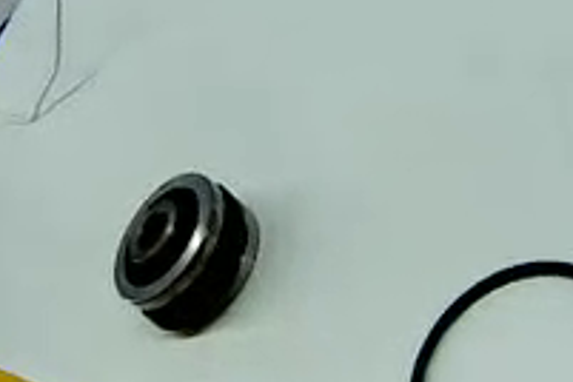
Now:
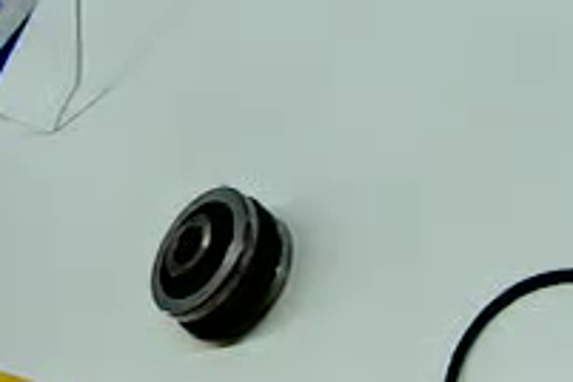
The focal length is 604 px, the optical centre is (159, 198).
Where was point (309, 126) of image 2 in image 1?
[284, 114]
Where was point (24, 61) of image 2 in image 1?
[7, 49]
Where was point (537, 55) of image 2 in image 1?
[519, 43]
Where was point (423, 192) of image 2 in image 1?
[397, 180]
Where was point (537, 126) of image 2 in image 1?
[517, 115]
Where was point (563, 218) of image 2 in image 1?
[542, 208]
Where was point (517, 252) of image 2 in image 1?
[493, 242]
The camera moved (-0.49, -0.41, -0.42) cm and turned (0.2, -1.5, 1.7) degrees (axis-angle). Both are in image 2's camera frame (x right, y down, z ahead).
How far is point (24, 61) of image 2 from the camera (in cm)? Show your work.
In image 1: (7, 49)
Lens distortion: too large to triangulate
Estimated depth ≈ 74.0 cm
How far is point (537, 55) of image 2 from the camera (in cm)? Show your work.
In image 1: (519, 43)
Lens distortion: too large to triangulate
Estimated depth ≈ 12.5 cm
